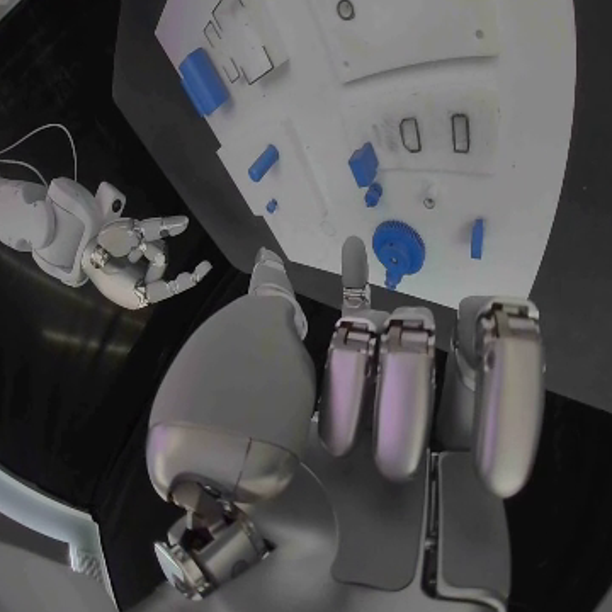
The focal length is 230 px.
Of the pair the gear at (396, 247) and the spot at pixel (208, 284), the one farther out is the spot at pixel (208, 284).
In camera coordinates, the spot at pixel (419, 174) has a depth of 168 mm.
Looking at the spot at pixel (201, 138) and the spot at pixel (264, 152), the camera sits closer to the spot at pixel (264, 152).
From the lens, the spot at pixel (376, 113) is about 143 mm away.
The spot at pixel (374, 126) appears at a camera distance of 152 mm.
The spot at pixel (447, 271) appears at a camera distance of 224 mm.
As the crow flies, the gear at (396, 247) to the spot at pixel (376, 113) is 113 mm.
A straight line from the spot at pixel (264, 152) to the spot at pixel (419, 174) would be 155 mm long.
